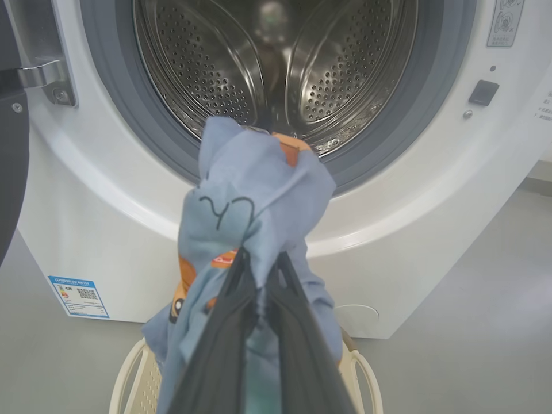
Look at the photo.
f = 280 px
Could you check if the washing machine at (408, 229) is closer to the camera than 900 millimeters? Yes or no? yes
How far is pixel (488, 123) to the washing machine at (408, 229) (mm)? 144 millimeters
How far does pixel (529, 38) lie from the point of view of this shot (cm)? 23.5 centimeters
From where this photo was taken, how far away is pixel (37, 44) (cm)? 22.5 centimeters
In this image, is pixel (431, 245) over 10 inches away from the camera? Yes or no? yes
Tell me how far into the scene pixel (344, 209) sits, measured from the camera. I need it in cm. 35.6 centimeters
